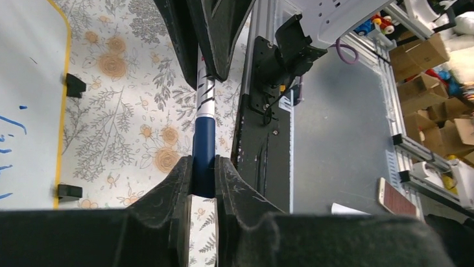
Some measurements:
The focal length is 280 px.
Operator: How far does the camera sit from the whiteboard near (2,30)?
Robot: About 28.0 centimetres
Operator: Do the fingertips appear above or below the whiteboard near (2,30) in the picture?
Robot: Below
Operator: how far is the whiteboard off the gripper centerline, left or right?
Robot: Left 21.0 centimetres
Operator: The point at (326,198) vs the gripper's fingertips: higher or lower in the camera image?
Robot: Lower
